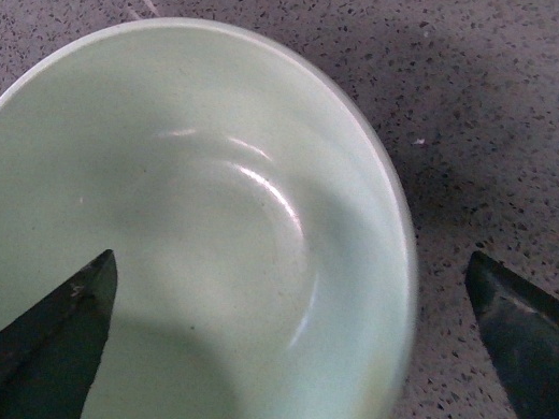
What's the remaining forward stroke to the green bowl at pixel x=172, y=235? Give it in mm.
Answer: around 54 mm
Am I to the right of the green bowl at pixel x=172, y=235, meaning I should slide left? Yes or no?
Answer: yes
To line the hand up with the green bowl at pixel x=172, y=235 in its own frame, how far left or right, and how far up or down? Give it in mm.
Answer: left: 37 mm and down: 37 mm
